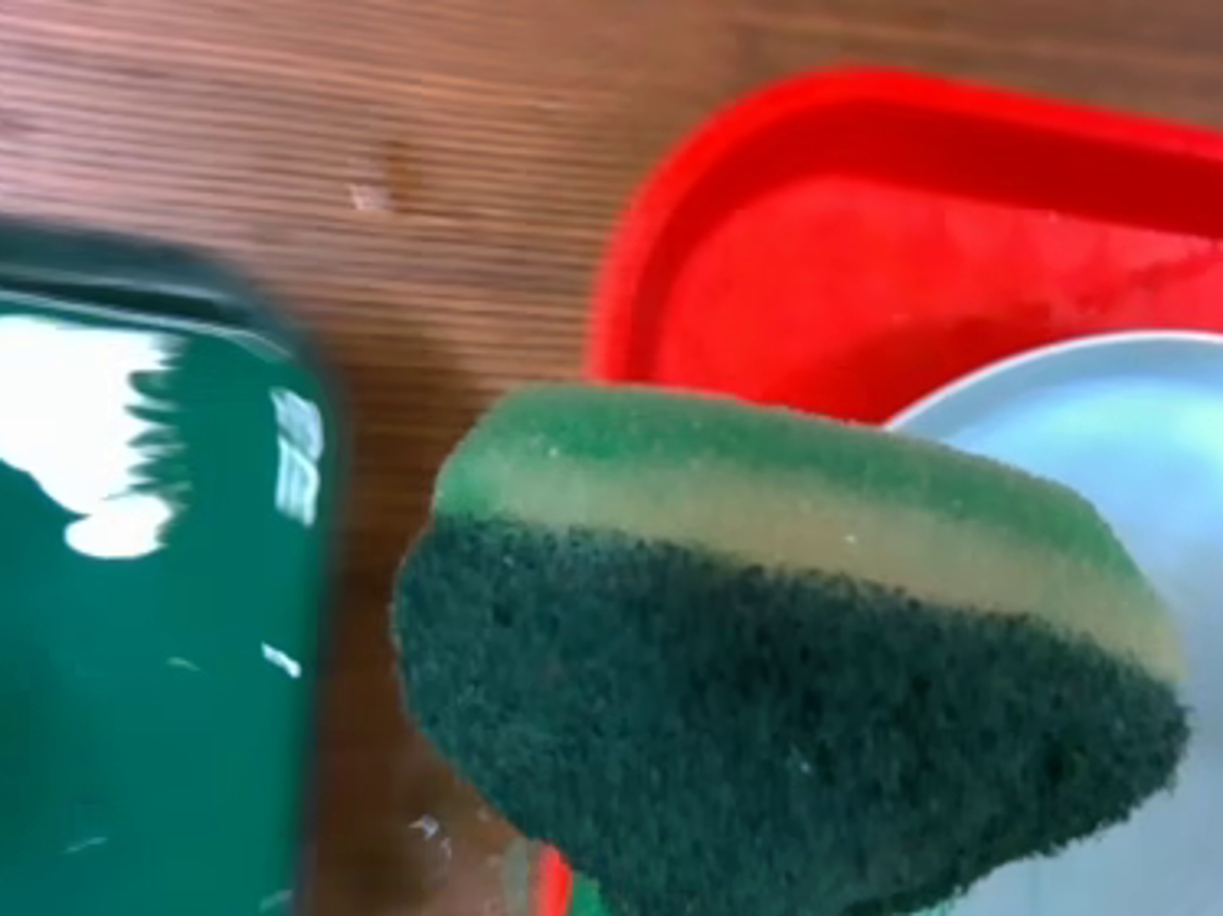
Input: Which way does the sponge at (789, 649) need to move relative to the camera to reach the red tray at (900, 227), farther or closer?
Output: Farther.
Input: Looking at the picture, is the sponge down or up from the red tray at (900, 227)? Just say which.
Output: Down.
Input: In this wrist photo, which way must the red tray at (900, 227) be shifted sideways to sit at the horizontal centre?
Output: Left.
